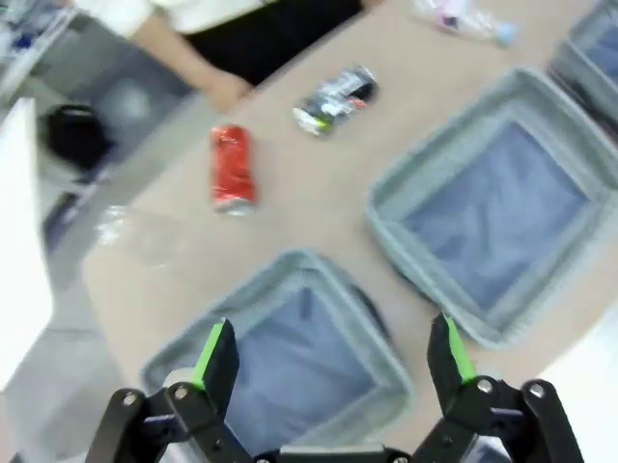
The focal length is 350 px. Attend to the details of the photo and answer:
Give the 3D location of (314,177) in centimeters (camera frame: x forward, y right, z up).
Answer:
(47.5, 0.1, 8.2)

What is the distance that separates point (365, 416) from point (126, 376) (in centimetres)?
38.5

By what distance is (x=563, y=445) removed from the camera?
0.061 m

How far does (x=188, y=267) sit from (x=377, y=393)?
12.51 inches

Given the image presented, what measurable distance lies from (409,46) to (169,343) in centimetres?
54.6

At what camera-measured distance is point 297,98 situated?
0.511 m

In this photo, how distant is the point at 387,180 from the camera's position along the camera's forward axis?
0.360 meters

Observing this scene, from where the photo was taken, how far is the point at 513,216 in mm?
386

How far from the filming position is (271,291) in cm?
43.9

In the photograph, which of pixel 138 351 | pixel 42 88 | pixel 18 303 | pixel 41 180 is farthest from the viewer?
pixel 42 88

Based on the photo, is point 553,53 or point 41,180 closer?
point 553,53

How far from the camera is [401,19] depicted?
0.494 metres

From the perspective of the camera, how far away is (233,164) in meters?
0.473

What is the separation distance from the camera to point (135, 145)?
1814 mm

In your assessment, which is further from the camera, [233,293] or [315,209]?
[315,209]

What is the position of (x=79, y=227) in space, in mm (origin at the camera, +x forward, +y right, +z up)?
(1807, -1426, 64)

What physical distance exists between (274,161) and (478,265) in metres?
0.312
